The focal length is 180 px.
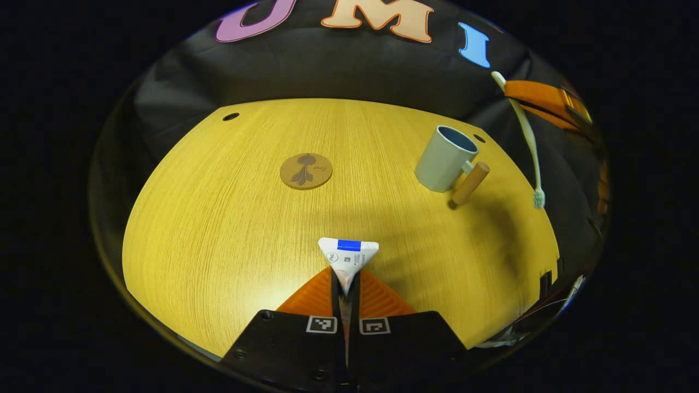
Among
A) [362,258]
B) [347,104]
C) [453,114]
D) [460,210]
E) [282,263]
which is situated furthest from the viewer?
[453,114]

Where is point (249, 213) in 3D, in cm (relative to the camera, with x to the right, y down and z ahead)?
(-13.6, 2.2, 21.1)

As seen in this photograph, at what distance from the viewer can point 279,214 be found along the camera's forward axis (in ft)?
0.713

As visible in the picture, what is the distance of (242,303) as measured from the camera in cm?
13.6

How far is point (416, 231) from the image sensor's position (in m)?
0.227

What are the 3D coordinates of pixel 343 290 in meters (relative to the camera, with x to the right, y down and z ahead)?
(-0.004, 0.077, 0.113)

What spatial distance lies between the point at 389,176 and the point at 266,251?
230mm

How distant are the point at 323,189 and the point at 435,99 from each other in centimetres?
58.9

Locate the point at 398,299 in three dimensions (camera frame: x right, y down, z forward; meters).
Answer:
(0.032, 0.073, 0.092)

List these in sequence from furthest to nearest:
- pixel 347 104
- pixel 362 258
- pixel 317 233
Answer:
1. pixel 347 104
2. pixel 317 233
3. pixel 362 258

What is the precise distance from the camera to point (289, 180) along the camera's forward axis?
9.91 inches

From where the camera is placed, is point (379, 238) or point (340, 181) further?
point (340, 181)

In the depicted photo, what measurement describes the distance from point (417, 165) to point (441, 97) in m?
0.462

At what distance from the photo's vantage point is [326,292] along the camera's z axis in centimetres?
10.1

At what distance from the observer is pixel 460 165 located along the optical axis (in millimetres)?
224

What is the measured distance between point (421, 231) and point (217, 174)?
0.351 metres

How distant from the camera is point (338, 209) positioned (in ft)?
0.774

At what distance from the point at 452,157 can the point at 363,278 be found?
0.727ft

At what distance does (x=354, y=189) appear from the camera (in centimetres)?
26.2

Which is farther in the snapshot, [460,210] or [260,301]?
[460,210]

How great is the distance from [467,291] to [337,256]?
203 mm

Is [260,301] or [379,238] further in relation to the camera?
[379,238]

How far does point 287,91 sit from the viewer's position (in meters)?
0.449
